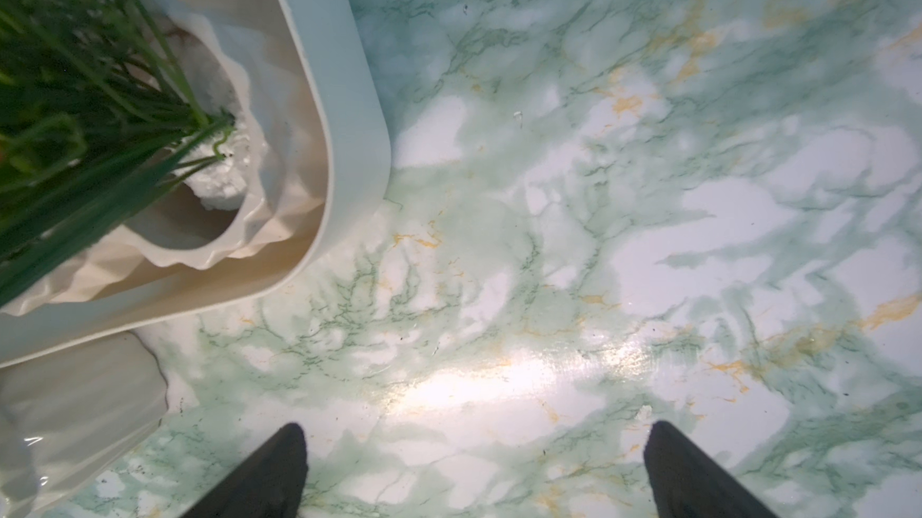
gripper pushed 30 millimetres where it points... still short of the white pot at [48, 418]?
Yes
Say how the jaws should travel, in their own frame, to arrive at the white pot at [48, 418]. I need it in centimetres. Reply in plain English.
The fingertips will meet the white pot at [48, 418] after a gripper-frame move of 22.8 centimetres left, 7.7 centimetres down and 6.7 centimetres forward.
